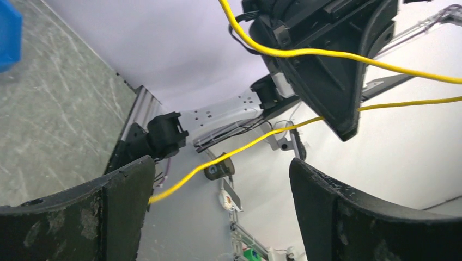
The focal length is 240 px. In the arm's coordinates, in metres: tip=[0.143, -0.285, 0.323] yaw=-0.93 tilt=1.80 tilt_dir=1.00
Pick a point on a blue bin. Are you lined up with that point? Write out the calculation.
Blue bin: pixel (13, 54)
Going straight down, the gripper lands: below the picture
Error right in the picture: about -0.198 m
Error up in the picture: about 0.230 m
Picture right, in the arm's axes = (cos(yaw), sin(yaw)) = (cos(-0.93), sin(-0.93)) = (0.598, -0.802)
Picture up, in the arm's axes = (-sin(yaw), cos(yaw)) = (0.802, 0.598)
Move = error right * picture right + error up * picture up = -0.198 * (0.598, -0.802) + 0.230 * (0.802, 0.598) = (0.066, 0.296) m
Goal = tip + move = (0.143, -0.285) + (0.066, 0.296) = (0.209, 0.011) m
Distance to move = sqrt(0.066^2 + 0.296^2) = 0.303 m
Lined up (within 0.02 m)? 0.303 >= 0.02, so no
